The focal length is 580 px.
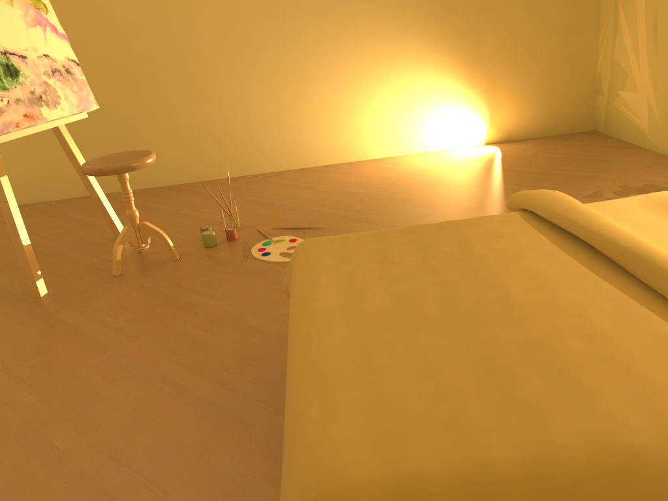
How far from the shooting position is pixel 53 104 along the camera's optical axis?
118 inches

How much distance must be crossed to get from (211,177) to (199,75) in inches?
30.5

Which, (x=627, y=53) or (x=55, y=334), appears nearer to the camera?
(x=55, y=334)

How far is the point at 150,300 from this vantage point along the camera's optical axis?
255 cm

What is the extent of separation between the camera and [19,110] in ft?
9.08

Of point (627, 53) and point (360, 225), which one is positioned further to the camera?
point (627, 53)

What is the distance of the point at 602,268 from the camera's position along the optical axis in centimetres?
137

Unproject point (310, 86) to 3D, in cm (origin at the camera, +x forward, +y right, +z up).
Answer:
(435, -17, 123)

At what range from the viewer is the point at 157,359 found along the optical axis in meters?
2.06

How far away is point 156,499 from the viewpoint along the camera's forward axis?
4.68ft

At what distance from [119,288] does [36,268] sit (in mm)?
417

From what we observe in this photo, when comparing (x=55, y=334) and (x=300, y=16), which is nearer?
(x=55, y=334)

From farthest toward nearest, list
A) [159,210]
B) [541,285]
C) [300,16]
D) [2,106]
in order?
[300,16] > [159,210] > [2,106] > [541,285]

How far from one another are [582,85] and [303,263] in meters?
3.72

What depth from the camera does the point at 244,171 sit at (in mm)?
4556

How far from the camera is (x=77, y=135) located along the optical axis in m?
4.38

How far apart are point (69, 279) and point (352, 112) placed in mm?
2444

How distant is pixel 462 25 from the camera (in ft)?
14.0

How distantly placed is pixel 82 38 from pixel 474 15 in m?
2.84

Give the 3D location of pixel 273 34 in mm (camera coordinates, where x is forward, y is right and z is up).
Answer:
(4206, -439, 1572)

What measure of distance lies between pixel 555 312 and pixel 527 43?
3.68 metres

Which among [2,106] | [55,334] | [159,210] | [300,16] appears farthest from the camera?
[300,16]

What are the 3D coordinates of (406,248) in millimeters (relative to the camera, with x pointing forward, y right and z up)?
(1632, 203, 6)
